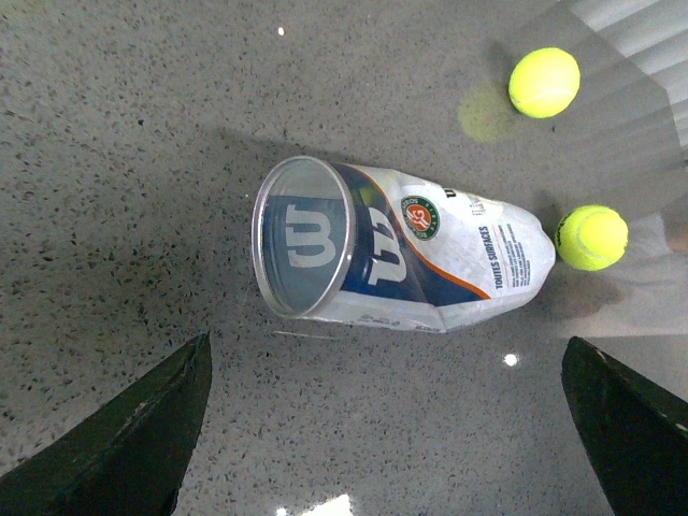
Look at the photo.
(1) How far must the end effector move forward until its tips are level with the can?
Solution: Around 8.0 cm
